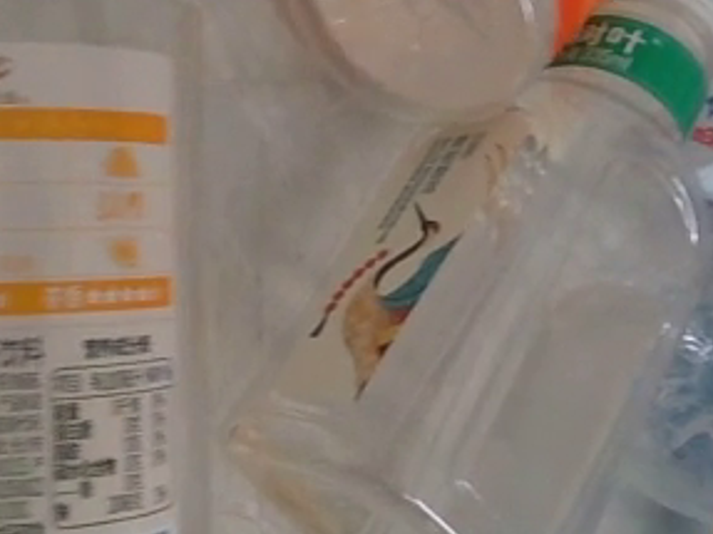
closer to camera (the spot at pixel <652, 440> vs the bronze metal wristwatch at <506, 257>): not in frame
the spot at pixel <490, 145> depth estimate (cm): 20.8
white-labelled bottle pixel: <1, 366>
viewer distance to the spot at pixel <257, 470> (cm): 20.9
